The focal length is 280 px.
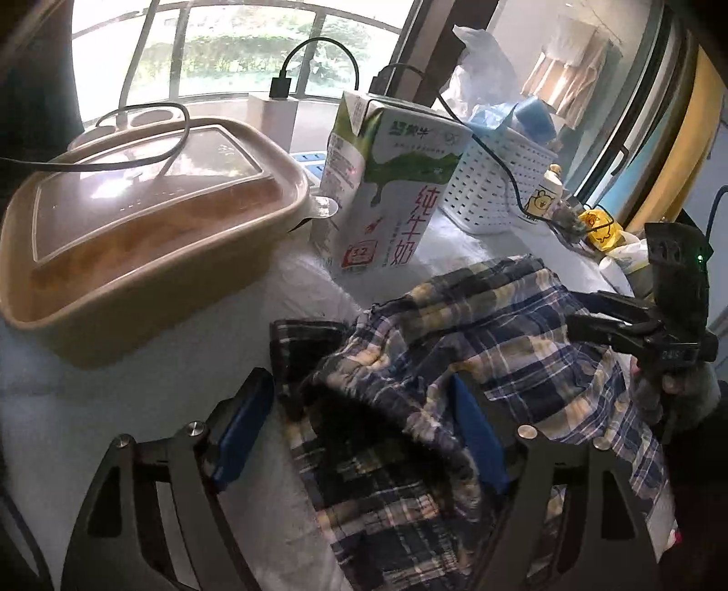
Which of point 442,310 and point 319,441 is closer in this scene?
point 319,441

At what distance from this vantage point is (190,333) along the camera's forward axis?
0.391ft

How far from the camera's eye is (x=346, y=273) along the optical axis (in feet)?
0.576

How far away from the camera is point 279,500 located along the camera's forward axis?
0.287 feet

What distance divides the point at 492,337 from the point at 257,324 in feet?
0.407

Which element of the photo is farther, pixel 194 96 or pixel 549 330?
pixel 194 96

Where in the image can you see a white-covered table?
(114,409)

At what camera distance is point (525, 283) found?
0.162 metres

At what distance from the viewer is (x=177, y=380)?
0.339 ft

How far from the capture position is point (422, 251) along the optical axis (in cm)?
21.8

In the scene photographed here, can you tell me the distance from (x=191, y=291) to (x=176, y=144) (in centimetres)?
8.2

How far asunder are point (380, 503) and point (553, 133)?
0.968ft

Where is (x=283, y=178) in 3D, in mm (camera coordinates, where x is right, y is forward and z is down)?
(-40, 129, -62)

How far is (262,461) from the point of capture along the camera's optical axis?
96 mm

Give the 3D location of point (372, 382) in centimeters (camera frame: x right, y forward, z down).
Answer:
(0.4, 9.8, 3.0)

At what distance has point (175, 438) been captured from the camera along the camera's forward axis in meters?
0.064

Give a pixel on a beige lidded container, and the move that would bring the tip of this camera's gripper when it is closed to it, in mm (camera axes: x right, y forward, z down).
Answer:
(137, 218), offset (-86, -53, -66)

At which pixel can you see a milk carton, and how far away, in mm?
[387,191], 138 mm

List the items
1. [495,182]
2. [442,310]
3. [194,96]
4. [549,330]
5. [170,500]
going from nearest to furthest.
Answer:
[170,500] < [442,310] < [549,330] < [495,182] < [194,96]

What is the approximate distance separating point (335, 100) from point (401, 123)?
1867mm
